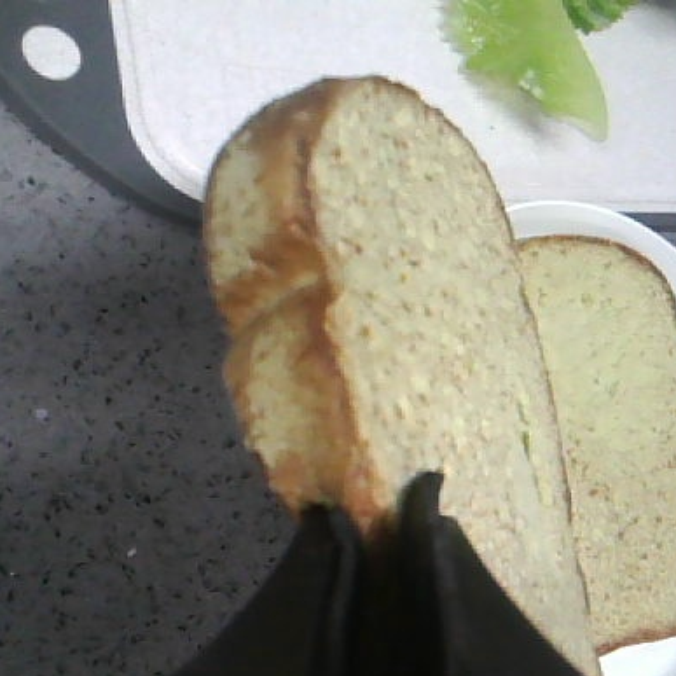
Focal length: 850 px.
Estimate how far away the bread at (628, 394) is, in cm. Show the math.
Physical size ≈ 13.9 cm
Edge pixels: (599, 242), (675, 633)
Apparent size = √((675 − 599)² + (633 − 242)²) = 398 px
Distance from the camera = focal length × physical size / apparent size = 850 × 13.9 / 398 = 29.7 cm
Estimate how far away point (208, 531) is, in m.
0.241
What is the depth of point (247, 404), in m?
0.126
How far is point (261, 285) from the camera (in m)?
0.127
